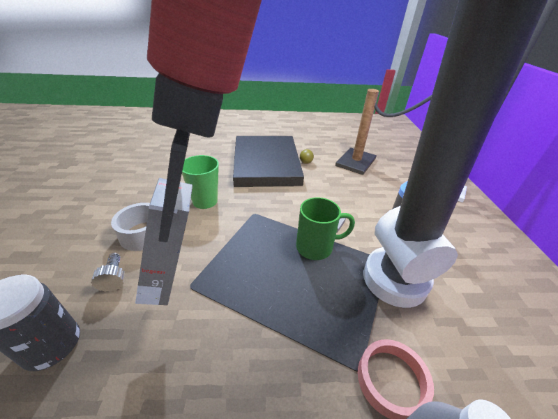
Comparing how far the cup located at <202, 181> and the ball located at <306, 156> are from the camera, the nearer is the cup.
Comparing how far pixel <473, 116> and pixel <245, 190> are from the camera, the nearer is pixel <473, 116>.
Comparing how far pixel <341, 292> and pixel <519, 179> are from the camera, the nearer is pixel <341, 292>.
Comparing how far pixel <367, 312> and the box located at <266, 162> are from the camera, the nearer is pixel <367, 312>.
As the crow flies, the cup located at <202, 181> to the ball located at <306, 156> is 33.8 centimeters.
